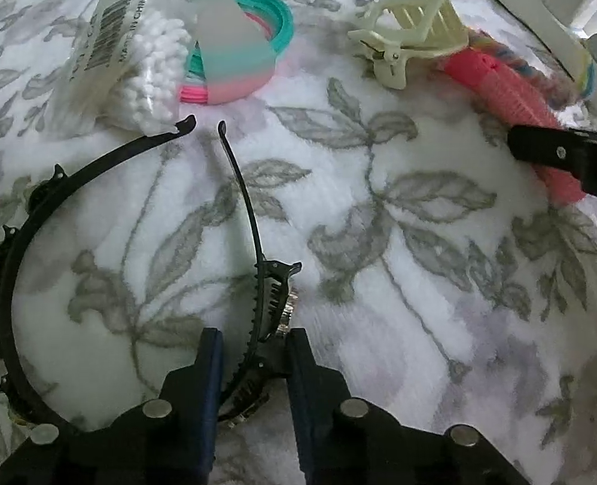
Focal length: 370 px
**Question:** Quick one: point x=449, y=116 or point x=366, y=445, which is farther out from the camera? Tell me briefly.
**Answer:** Point x=449, y=116 is further away.

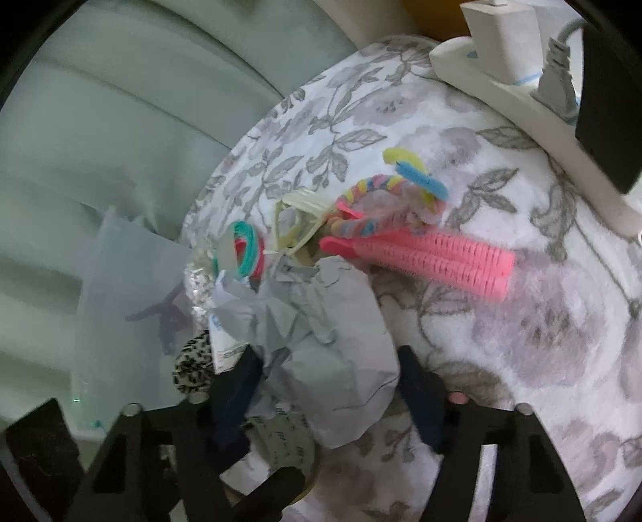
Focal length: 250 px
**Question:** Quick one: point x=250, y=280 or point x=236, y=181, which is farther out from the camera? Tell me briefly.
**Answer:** Point x=236, y=181 is further away.

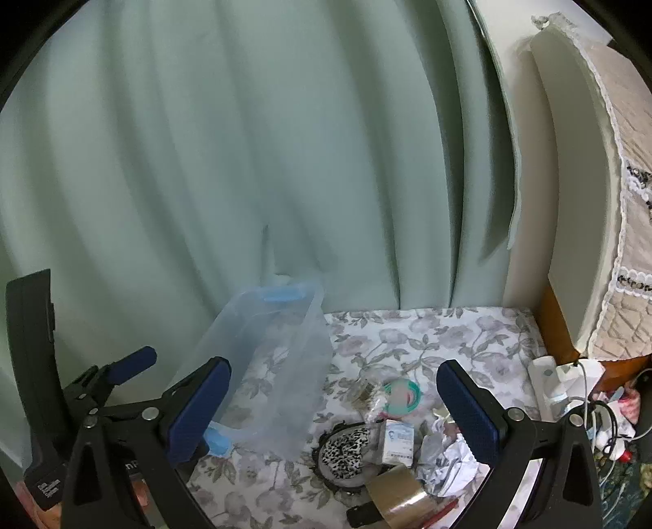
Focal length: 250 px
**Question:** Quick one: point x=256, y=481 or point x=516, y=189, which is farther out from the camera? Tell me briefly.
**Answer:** Point x=256, y=481 is further away.

